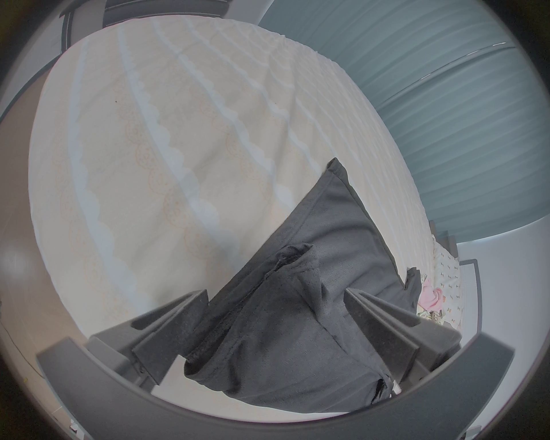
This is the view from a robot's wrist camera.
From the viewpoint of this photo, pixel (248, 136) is 14.6 centimetres away.
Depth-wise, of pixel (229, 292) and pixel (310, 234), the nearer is pixel (229, 292).
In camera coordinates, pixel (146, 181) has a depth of 9.0 centimetres.
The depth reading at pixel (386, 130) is 71.3 centimetres.
